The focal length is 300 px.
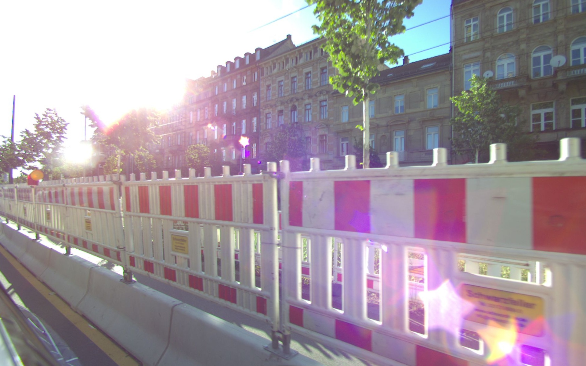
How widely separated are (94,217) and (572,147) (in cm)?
2846

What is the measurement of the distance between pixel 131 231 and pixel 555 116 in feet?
91.2

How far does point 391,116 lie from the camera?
29.6 m

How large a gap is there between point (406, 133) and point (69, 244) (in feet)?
89.2

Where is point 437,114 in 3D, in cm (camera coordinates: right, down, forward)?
(1316, -582, 2693)

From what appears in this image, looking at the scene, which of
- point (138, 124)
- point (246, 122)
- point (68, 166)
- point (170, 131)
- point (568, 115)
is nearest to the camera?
point (138, 124)

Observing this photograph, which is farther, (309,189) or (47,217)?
(309,189)

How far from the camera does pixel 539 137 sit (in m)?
17.9

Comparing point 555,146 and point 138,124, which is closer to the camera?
point 138,124

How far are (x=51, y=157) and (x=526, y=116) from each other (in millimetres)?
31869

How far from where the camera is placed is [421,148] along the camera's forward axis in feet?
90.6

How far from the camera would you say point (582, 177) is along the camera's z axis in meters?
31.3

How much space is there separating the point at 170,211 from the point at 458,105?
37.5 ft

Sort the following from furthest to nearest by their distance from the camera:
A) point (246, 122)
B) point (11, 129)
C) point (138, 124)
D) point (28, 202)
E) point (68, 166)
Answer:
point (246, 122)
point (11, 129)
point (68, 166)
point (138, 124)
point (28, 202)

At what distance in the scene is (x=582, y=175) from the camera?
3136cm

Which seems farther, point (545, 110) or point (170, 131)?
point (170, 131)

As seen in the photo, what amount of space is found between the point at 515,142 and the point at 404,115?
37.1ft

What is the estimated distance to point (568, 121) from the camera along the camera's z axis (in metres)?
21.3

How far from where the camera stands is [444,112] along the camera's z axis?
26550 millimetres

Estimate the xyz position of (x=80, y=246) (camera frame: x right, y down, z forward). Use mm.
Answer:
(-5403, 1638, 7903)

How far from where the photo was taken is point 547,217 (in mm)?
17893

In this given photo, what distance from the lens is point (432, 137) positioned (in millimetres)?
27354

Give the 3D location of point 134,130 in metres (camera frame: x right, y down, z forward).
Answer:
(-5.57, -1.82, 11.03)
